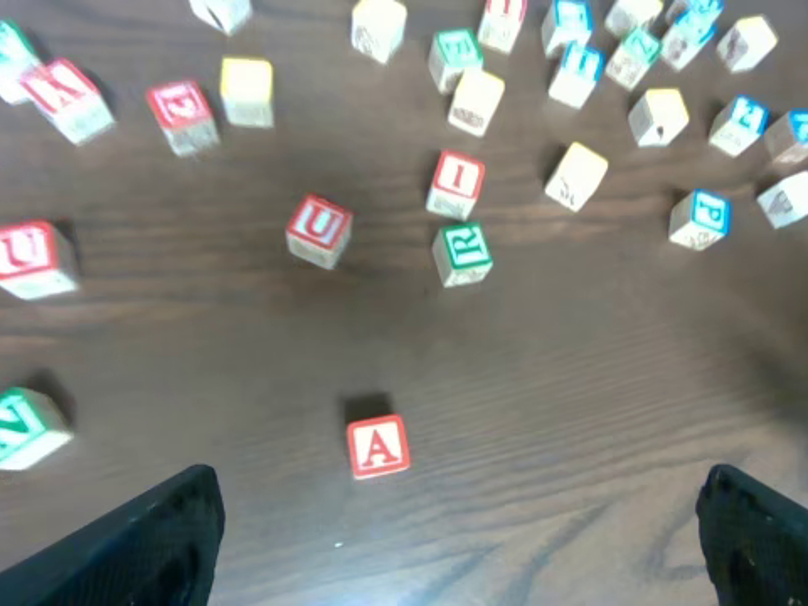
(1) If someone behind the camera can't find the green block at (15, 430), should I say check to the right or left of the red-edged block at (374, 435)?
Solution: left
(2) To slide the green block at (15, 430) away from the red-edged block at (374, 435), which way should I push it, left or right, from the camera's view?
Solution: left
